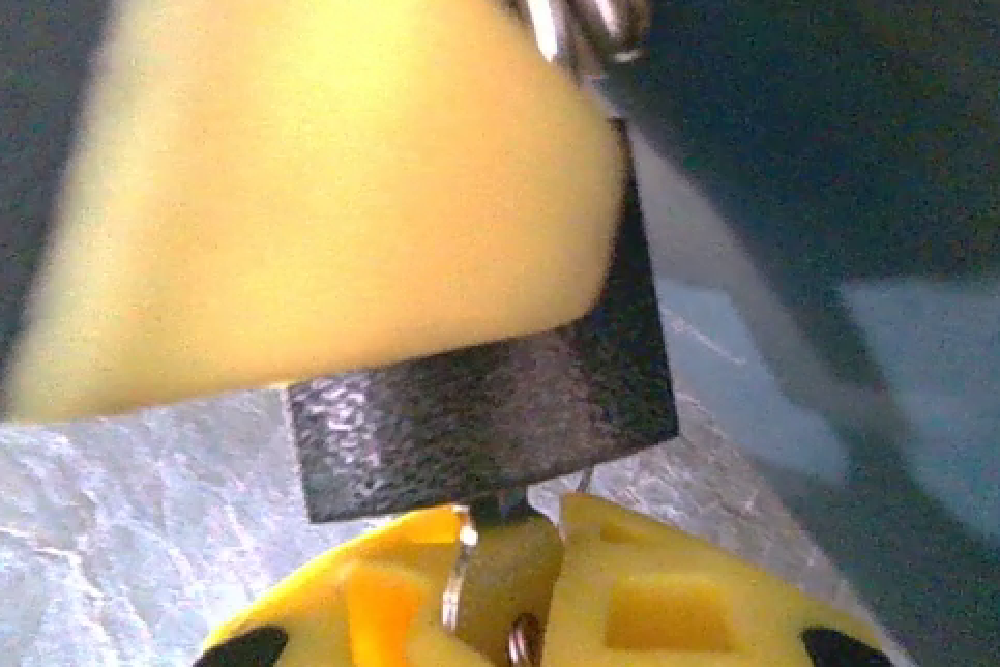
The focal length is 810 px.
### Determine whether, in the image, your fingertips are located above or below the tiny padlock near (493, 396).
below

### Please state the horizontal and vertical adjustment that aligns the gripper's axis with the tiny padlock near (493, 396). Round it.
left: 0.00 m and up: 0.03 m

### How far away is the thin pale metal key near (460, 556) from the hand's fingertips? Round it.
about 0.02 m

